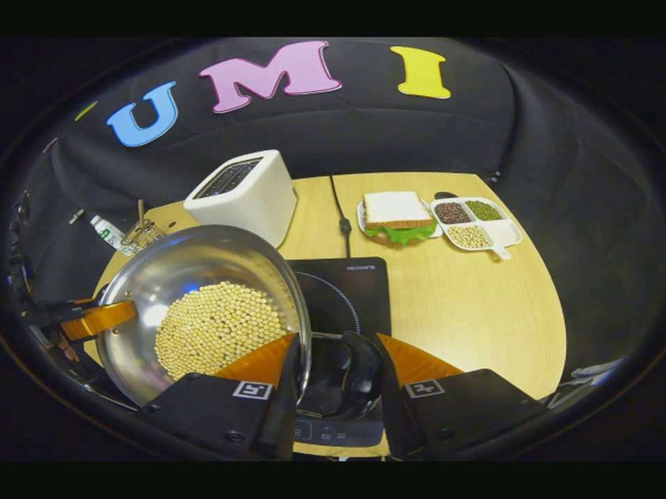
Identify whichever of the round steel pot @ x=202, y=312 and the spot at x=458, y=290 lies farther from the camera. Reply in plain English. The spot at x=458, y=290 is farther.
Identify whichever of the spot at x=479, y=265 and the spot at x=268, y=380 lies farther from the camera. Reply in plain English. The spot at x=479, y=265 is farther.
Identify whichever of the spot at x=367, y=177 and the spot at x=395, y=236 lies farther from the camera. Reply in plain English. The spot at x=367, y=177 is farther.
